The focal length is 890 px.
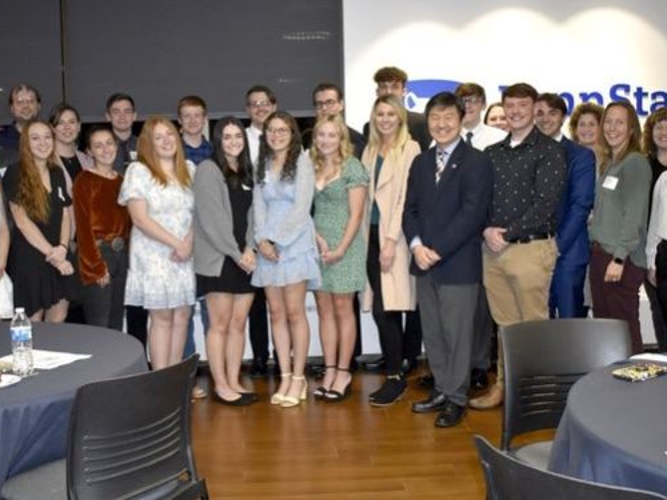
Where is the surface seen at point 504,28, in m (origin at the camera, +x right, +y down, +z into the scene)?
(1.25, -1.62, 6.61)

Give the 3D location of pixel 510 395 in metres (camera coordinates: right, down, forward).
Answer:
(0.58, 0.48, 2.95)

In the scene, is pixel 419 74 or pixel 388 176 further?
pixel 419 74

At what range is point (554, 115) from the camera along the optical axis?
18.1 feet

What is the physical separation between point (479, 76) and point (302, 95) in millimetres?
1308

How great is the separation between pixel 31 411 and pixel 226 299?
2527 millimetres

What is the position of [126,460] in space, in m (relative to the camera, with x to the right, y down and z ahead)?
(-0.58, 0.59, 2.48)

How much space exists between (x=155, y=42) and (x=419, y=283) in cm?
294

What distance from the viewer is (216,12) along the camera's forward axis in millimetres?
6519

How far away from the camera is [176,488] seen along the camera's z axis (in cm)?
267

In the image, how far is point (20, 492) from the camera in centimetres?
253

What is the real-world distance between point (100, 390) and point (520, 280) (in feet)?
9.25

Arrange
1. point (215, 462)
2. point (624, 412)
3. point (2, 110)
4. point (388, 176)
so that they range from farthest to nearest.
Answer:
point (2, 110)
point (388, 176)
point (215, 462)
point (624, 412)

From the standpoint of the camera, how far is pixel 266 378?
5799mm

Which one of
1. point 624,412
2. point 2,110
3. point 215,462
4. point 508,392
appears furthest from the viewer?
point 2,110

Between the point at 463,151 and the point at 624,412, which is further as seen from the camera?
the point at 463,151

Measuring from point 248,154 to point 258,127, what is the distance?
2.05 ft

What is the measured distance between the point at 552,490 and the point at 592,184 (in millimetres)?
3481

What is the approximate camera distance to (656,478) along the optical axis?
74.9 inches

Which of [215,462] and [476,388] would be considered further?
[476,388]

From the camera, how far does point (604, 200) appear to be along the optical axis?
501 cm

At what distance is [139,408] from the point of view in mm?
2439

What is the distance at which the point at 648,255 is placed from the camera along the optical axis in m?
4.89
